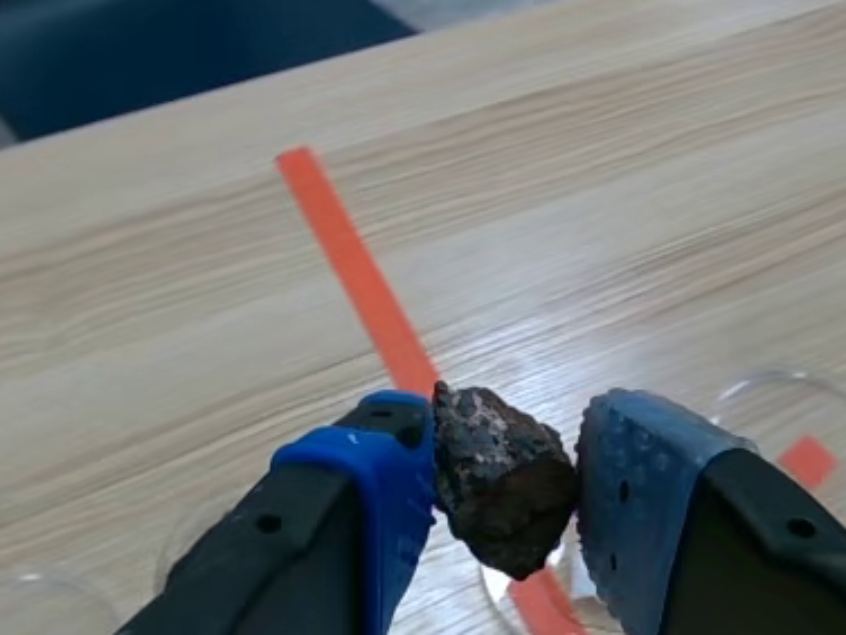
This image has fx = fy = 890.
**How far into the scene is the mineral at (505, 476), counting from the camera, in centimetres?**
14 cm

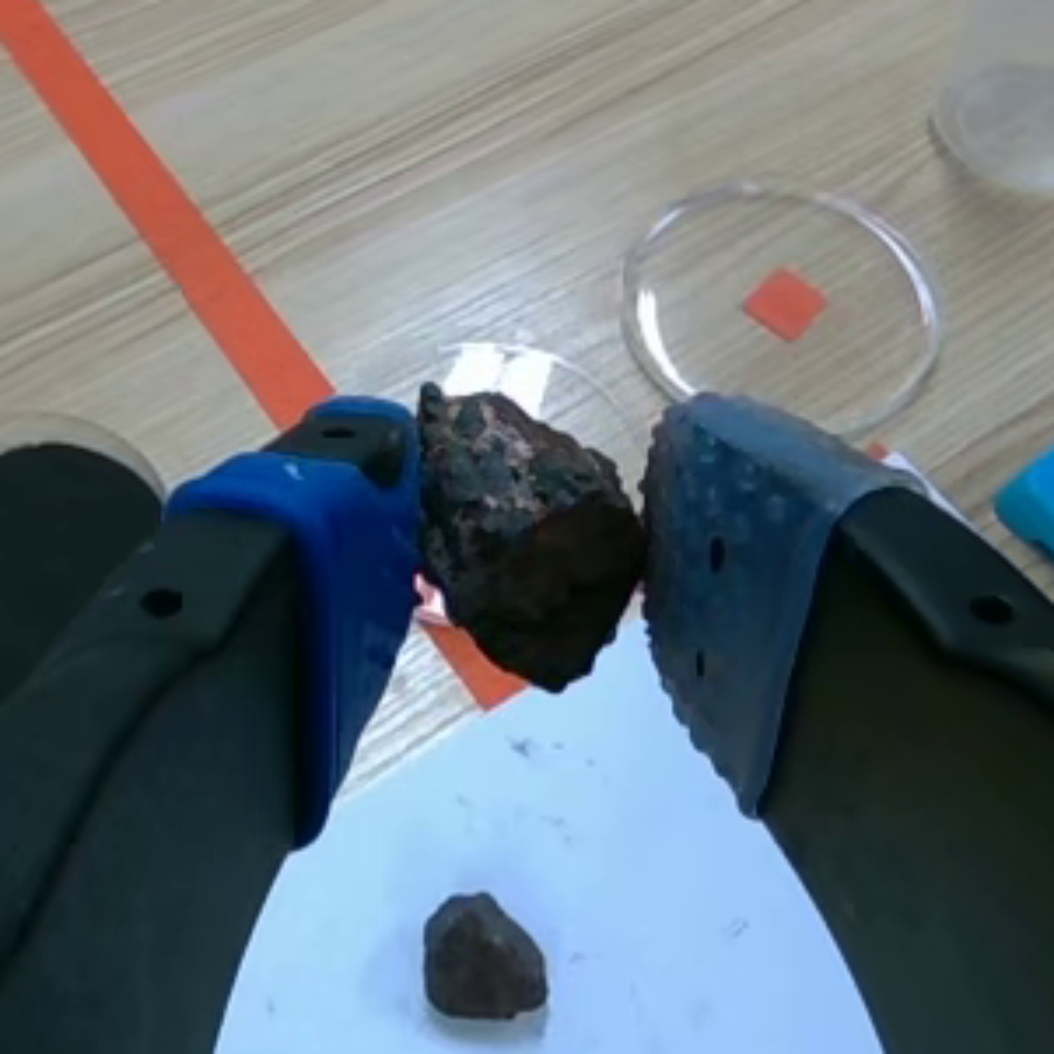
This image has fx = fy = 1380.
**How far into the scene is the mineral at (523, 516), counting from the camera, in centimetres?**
14 cm

